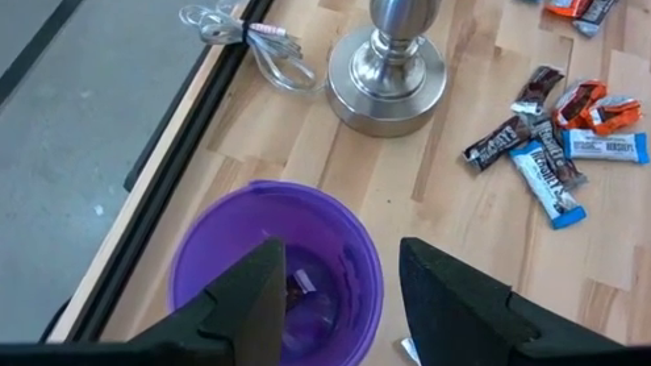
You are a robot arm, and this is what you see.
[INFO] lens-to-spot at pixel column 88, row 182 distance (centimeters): 130
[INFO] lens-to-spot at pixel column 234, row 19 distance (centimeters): 46
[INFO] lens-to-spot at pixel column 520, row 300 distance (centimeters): 7
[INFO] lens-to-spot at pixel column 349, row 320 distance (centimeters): 36
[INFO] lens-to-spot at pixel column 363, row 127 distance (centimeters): 46
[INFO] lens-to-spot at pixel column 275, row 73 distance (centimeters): 47
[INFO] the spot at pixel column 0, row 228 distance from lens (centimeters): 124
